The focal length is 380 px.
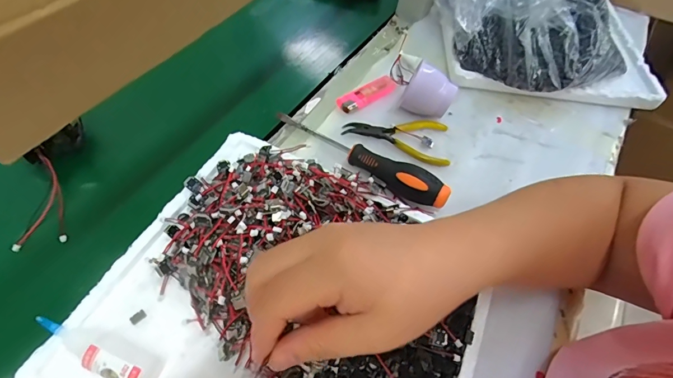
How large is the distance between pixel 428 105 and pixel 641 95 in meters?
0.294

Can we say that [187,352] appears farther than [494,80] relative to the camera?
No

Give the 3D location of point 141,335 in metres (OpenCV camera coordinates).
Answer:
(-0.139, 0.105, 0.274)

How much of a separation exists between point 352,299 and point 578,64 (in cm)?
43.8

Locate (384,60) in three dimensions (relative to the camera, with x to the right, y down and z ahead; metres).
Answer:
(0.062, -0.167, 0.499)

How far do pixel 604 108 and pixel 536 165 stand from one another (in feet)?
0.519

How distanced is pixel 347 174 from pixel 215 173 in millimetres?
121

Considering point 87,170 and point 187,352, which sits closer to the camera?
point 187,352

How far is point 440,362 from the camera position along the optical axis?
281mm

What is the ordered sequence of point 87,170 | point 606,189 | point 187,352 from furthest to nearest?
point 87,170 > point 606,189 > point 187,352

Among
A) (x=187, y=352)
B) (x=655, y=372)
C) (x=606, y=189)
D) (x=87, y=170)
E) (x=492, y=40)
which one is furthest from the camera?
(x=492, y=40)

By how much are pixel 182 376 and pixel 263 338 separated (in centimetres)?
10.8

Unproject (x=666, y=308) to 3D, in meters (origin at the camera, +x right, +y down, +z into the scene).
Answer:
(0.211, 0.077, 0.245)

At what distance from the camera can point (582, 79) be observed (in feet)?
1.544

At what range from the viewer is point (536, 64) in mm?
452

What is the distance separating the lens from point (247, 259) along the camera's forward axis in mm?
270

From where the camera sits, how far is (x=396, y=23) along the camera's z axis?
1.797ft

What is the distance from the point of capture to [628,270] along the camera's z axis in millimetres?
289

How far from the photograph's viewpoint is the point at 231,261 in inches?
10.67

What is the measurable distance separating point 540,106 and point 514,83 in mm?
56

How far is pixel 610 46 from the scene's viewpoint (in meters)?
0.485

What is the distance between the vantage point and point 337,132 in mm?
418
